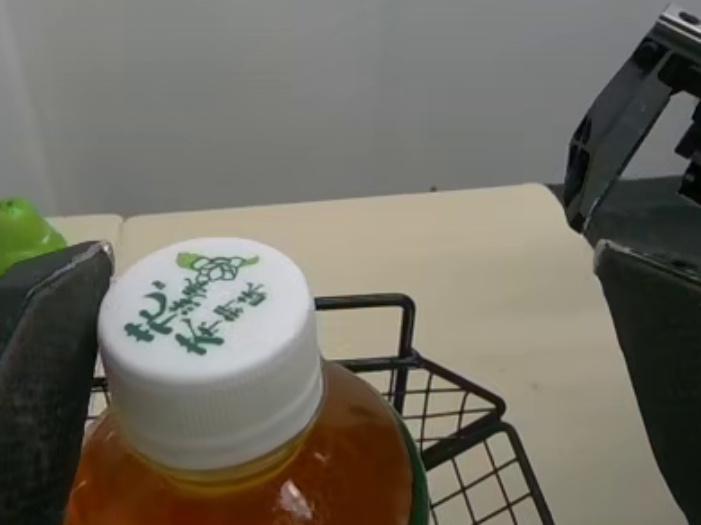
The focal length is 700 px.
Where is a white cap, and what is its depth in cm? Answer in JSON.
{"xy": [207, 328], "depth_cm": 8.5}
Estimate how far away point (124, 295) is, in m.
0.087
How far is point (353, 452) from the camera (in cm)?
10.0
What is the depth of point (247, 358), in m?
0.081
